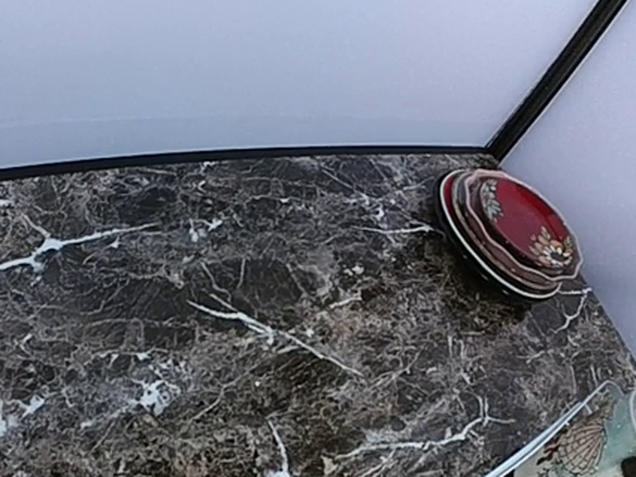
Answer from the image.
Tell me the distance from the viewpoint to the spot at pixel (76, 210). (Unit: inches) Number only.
17.1
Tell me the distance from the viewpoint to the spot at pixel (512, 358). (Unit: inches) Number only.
22.3
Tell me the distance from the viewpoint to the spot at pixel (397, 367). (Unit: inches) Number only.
19.0
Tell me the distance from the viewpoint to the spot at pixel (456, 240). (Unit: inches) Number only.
24.1
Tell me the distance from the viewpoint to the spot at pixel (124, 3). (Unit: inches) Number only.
15.3
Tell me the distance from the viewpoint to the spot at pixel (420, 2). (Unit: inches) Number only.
22.2
